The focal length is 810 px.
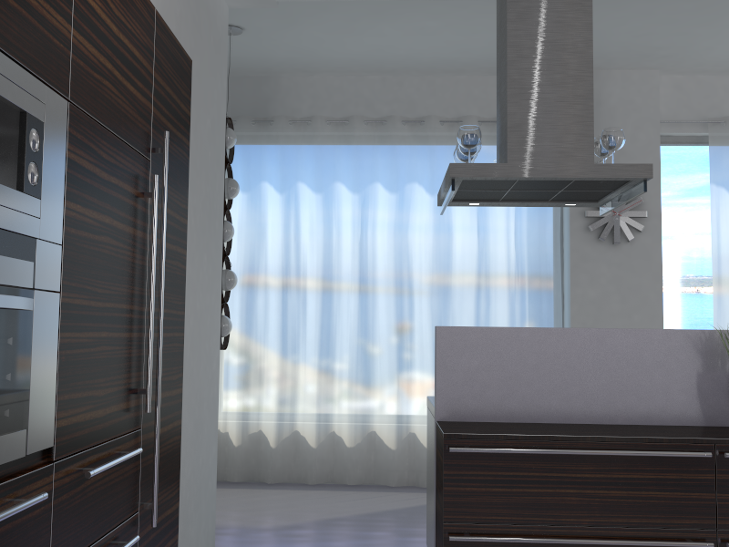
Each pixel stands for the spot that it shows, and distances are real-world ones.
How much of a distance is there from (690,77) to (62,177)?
614 cm

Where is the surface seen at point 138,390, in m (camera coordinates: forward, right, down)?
(2.91, -0.82, 0.42)

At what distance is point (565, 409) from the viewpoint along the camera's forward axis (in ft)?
12.5

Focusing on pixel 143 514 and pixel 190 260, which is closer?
pixel 143 514

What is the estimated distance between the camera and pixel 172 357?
340 cm

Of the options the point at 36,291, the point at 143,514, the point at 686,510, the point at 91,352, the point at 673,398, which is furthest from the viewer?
the point at 673,398

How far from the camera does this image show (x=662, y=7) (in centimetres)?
554

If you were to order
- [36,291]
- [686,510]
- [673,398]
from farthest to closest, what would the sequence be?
[673,398] > [686,510] > [36,291]

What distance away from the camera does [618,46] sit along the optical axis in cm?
630

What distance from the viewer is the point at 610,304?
6694 mm

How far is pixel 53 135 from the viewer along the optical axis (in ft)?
7.04

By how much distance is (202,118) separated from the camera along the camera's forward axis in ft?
13.7

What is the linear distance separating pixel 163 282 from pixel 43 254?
38.7 inches

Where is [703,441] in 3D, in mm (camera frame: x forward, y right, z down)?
(3320, 1375, 683)

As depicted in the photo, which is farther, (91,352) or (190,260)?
(190,260)

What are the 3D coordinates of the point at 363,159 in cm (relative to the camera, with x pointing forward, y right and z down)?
(689, -1, -97)

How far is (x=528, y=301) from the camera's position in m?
6.83

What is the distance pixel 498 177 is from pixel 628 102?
3383 mm

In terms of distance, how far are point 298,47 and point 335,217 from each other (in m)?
1.44

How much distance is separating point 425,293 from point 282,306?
3.96ft

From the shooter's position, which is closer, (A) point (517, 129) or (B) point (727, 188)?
(A) point (517, 129)

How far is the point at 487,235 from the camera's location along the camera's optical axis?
6.86m

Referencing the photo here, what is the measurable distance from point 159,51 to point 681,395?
2773 millimetres
